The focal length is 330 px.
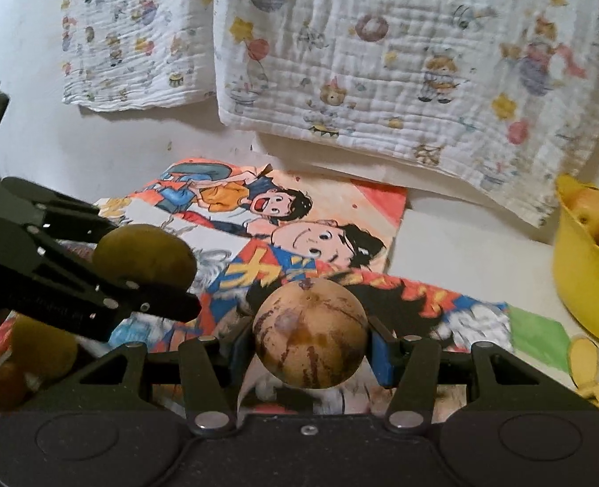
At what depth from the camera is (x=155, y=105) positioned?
481 millimetres

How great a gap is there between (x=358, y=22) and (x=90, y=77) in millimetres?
559

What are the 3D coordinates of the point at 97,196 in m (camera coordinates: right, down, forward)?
(-0.535, -0.125, 0.754)

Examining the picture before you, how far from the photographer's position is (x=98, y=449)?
0.04 meters

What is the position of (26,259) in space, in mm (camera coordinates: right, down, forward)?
(-115, 7, 105)

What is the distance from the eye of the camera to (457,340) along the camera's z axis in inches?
9.27

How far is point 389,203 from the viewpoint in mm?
407

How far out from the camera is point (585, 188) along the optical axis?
243 mm

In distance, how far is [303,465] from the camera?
0.04 metres

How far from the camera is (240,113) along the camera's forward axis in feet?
1.21

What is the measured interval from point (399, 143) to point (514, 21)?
0.20 meters

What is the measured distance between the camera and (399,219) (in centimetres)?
38.9

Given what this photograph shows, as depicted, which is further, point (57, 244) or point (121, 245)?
point (121, 245)

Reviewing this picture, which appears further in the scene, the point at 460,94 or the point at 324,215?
the point at 324,215

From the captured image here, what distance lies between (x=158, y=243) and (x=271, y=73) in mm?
264

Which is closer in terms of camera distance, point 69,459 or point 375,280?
point 69,459

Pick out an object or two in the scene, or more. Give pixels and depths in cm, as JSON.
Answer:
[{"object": "striped fruit", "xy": [311, 334], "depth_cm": 11.2}]

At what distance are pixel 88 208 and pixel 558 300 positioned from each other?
1.408ft
